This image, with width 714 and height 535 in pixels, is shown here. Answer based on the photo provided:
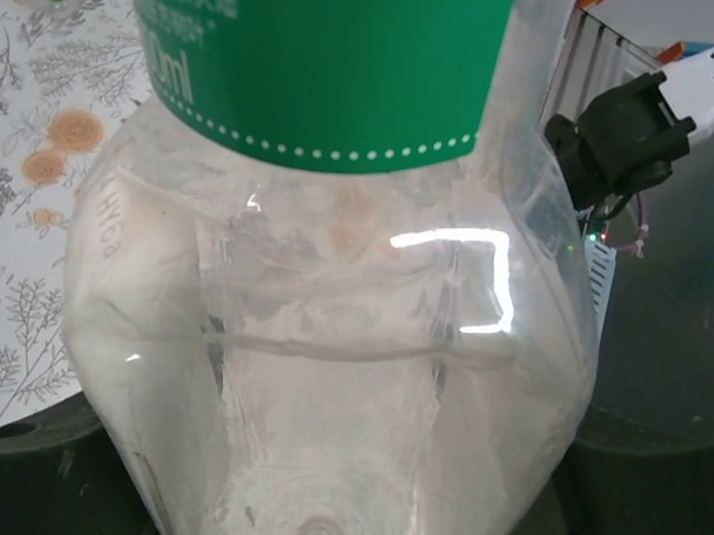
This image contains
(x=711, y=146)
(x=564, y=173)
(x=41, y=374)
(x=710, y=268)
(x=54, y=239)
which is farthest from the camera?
(x=711, y=146)

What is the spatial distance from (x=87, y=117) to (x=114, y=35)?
0.303ft

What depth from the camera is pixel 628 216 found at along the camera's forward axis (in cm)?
62.4

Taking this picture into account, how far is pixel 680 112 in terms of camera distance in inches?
17.56

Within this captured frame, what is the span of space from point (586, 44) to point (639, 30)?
0.268ft

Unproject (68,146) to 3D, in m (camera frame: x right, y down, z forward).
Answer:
(-0.230, -0.096, 0.412)

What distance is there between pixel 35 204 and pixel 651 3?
74.8cm

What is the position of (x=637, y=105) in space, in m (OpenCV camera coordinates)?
(0.233, -0.135, 0.460)

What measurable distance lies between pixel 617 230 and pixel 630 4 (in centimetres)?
32.1

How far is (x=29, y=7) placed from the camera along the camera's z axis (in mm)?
443

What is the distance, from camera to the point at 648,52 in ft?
2.469

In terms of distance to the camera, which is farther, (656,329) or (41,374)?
(656,329)

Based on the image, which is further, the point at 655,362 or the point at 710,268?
the point at 710,268

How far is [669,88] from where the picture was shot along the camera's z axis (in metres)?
0.449

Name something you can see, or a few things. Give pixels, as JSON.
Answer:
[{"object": "bottle", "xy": [329, 372]}]

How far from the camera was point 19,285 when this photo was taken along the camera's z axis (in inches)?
14.32

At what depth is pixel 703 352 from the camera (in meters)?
0.590

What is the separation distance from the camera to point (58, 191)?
0.397 meters
